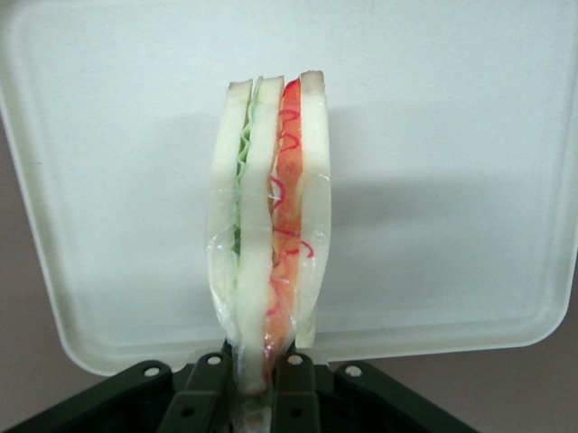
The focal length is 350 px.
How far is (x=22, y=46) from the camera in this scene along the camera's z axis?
211 mm

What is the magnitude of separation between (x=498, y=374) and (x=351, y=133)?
0.233 meters

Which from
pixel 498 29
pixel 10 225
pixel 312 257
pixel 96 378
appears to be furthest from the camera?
pixel 96 378

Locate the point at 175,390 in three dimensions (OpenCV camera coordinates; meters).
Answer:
(-0.036, 0.053, 0.108)

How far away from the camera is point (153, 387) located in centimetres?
10.3

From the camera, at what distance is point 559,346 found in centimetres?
28.2

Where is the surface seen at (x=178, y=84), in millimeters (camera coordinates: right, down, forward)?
(-72, -87, 222)

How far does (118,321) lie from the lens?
262mm

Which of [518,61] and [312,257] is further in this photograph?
[518,61]

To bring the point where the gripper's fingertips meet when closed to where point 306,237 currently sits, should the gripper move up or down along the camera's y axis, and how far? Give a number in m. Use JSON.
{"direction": "up", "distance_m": 0.046}

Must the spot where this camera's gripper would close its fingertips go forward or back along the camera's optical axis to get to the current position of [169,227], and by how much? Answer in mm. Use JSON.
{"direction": "forward", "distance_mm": 82}

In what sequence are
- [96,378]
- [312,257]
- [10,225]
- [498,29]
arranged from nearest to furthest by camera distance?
[312,257]
[498,29]
[10,225]
[96,378]

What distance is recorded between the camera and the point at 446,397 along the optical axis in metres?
0.291

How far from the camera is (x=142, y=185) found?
237mm

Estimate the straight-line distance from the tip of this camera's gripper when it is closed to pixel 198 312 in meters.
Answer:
0.116

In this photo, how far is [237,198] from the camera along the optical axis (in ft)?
0.442

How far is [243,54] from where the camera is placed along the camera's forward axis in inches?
8.62

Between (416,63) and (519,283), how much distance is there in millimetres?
183

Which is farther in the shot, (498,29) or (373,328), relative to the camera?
(373,328)

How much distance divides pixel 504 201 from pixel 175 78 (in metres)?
0.241

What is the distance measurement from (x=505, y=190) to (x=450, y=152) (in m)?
0.051

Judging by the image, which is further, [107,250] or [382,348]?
[382,348]

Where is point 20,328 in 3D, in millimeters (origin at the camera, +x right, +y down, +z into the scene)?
(-205, 81, 264)

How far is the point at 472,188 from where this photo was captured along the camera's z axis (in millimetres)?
247

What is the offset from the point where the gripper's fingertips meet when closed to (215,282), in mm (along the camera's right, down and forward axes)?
(-17, -29, -31)

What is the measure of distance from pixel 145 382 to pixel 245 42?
196 millimetres

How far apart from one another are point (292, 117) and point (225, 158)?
0.032 m
